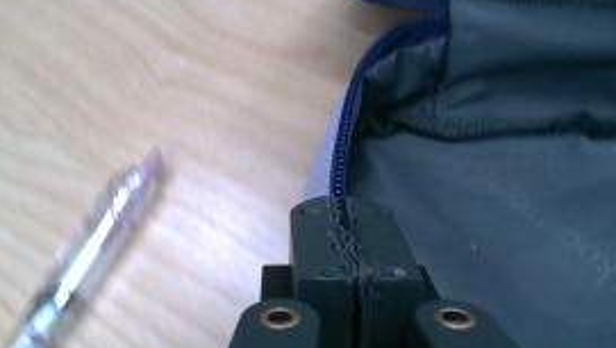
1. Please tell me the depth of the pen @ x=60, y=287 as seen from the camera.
14.8 cm
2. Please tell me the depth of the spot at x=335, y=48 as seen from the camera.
20.1 cm
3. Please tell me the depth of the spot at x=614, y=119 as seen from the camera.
16.6 cm
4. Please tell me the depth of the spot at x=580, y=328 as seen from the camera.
11.3 cm
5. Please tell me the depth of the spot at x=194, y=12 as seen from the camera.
22.0 cm
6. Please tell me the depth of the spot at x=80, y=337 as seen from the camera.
13.8 cm
